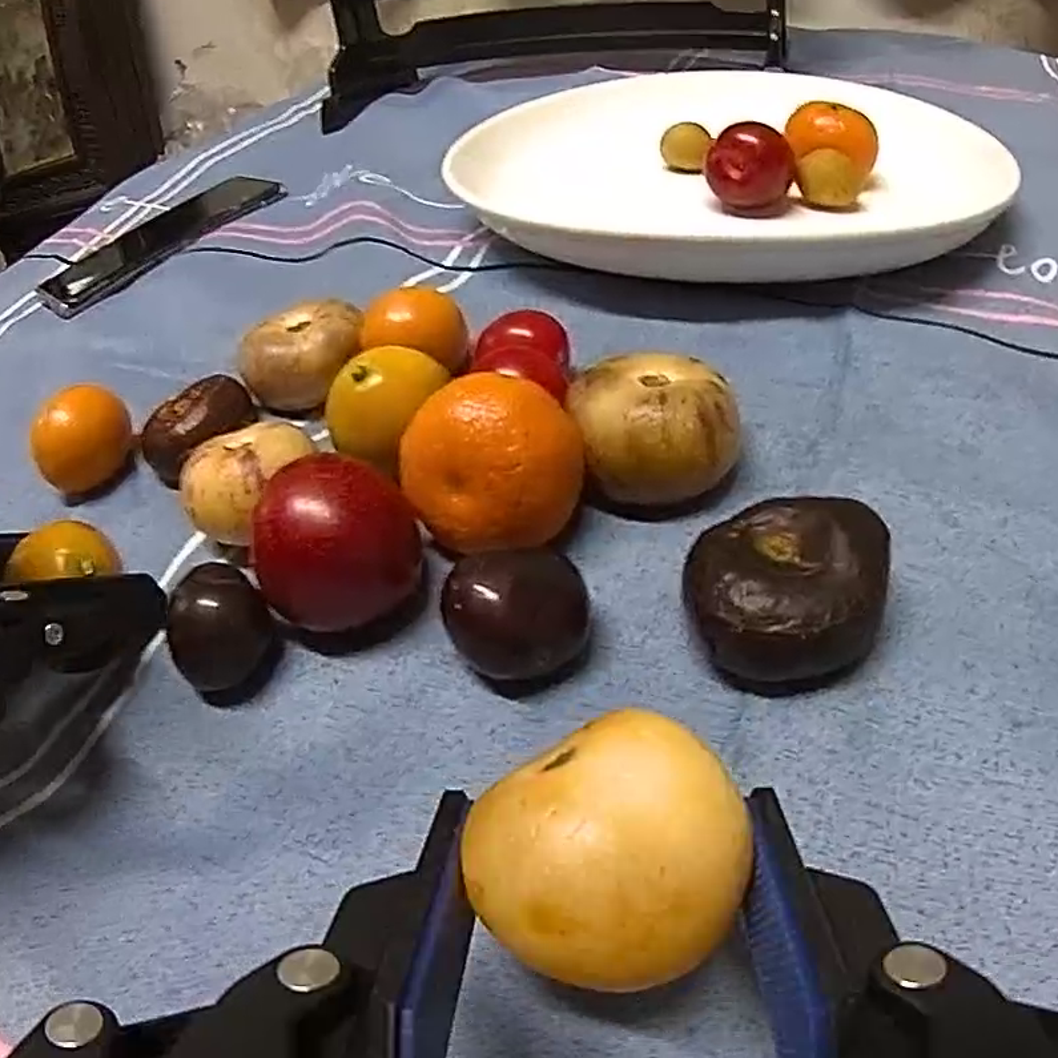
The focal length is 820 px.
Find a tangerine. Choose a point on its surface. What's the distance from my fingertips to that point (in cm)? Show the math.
Where the fingertips would meet: pixel (620, 832), depth ≈ 12.9 cm
Tangerine: pixel (489, 461), depth ≈ 17.8 cm
Forward = object depth - fingertip depth = 17.8 - 12.9 = 4.9 cm
Right of the fingertips ≈ -2.9 cm
Down from the fingertips ≈ -6.9 cm
Total distance = √(forward² + right² + down²) = √(4.9² + (-2.9)² + (-6.9)²) = 8.9 cm
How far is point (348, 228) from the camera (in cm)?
35.3
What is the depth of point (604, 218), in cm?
32.5
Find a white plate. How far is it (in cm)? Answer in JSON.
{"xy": [562, 173], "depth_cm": 36.5}
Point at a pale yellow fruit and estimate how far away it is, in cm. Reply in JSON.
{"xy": [607, 857], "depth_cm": 9.7}
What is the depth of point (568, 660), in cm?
17.8
